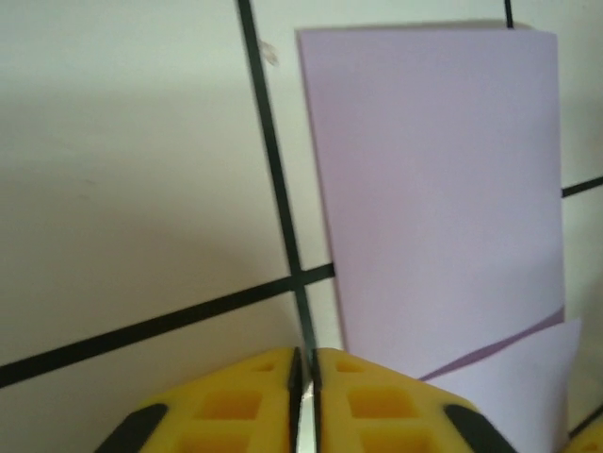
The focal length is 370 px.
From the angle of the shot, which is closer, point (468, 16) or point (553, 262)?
point (468, 16)

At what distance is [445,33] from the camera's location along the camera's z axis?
0.116m

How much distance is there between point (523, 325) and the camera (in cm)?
13.7

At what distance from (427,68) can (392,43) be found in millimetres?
14

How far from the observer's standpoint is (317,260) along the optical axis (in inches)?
3.83

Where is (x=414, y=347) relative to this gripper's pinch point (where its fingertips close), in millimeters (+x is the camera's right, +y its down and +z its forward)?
(33, 2, 19)

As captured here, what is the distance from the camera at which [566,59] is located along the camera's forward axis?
0.481 feet

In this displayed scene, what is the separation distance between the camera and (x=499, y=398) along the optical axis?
5.19 inches

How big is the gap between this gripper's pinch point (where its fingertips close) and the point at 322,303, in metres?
0.016

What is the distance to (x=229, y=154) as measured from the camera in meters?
0.086

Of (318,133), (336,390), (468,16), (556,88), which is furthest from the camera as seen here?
(556,88)

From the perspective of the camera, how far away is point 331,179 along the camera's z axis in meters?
0.098

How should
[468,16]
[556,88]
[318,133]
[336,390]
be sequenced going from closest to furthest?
[336,390] → [318,133] → [468,16] → [556,88]

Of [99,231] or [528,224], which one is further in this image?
[528,224]

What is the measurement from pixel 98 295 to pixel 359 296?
6.4 cm

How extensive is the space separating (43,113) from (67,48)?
14mm

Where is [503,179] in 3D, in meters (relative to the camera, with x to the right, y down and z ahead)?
(0.072, -0.017, 0.131)

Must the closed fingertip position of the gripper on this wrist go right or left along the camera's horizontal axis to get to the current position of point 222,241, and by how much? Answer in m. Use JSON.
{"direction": "left", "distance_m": 0.019}

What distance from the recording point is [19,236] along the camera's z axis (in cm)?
6.8

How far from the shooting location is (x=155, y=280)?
79 mm

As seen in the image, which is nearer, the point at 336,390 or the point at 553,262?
the point at 336,390

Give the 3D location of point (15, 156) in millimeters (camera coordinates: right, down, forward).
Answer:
(-52, -13, 68)

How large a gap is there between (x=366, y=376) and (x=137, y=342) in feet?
0.157

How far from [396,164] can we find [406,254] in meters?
0.027

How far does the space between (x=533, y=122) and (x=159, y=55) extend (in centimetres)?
13.1

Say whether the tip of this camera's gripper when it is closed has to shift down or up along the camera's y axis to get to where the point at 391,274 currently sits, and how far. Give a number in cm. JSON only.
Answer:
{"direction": "up", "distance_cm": 2.1}

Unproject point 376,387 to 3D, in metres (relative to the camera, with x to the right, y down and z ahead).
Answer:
(0.014, 0.030, 0.070)
